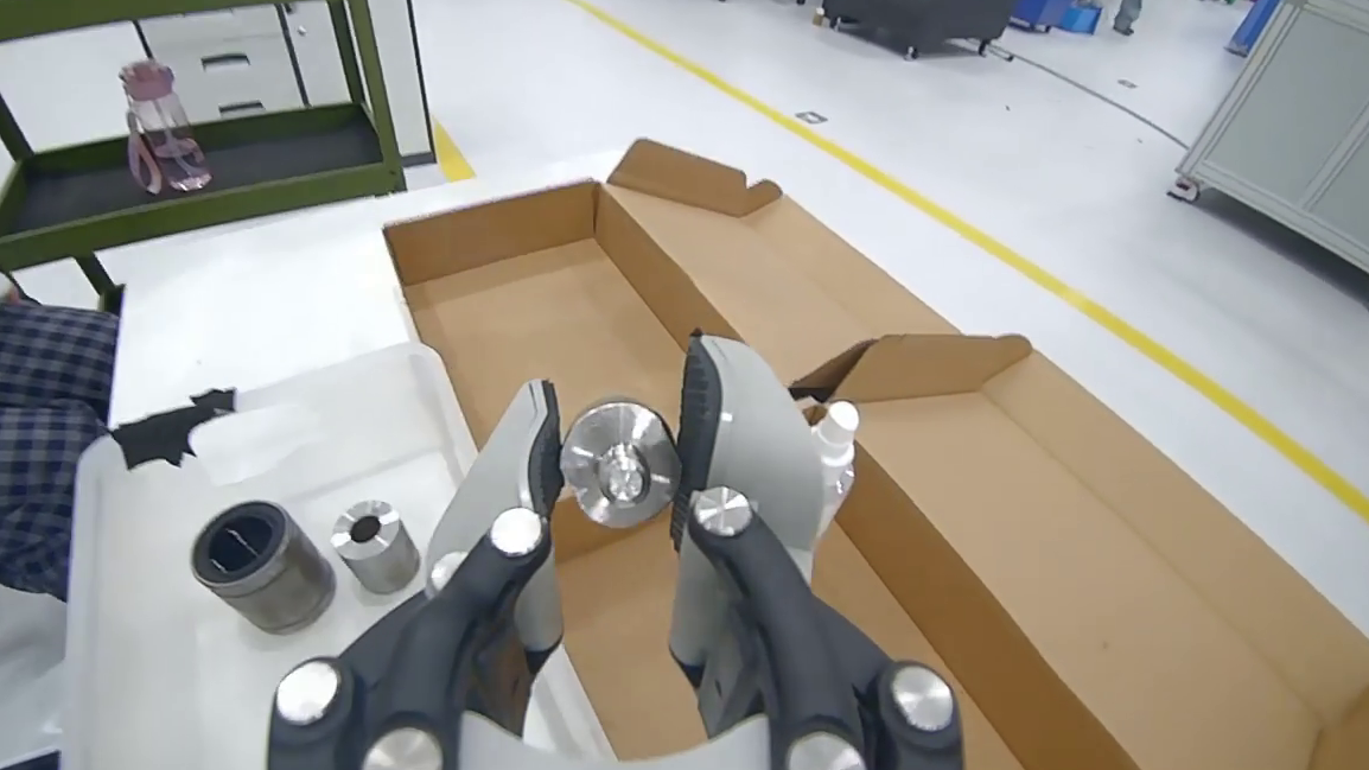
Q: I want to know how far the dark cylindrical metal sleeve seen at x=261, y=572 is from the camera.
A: About 29.2 centimetres.
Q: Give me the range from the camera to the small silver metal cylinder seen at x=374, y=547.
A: That's 32.3 centimetres.
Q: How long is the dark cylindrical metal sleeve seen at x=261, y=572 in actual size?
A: Maybe 8.4 centimetres.
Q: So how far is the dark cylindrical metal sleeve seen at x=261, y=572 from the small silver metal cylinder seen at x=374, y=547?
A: Roughly 5.5 centimetres in a straight line.
